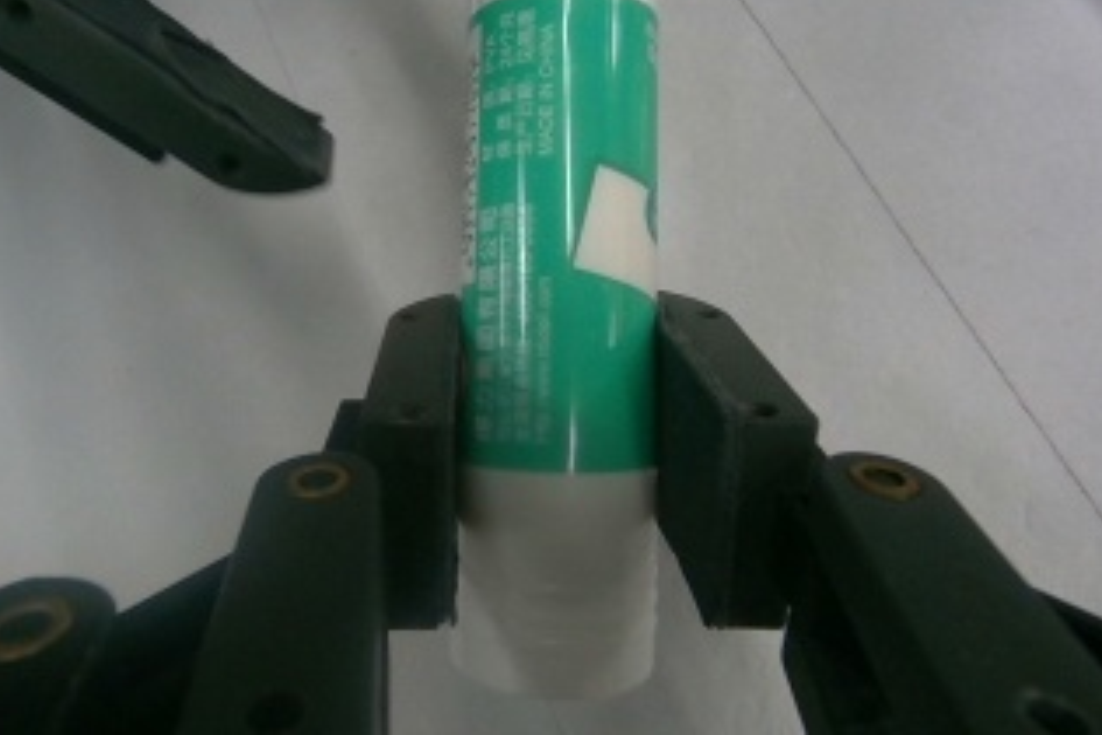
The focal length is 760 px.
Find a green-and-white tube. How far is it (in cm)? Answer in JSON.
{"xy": [554, 628], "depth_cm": 7.5}
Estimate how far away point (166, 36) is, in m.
0.090
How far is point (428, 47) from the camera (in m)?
0.166
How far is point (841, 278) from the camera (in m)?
0.135
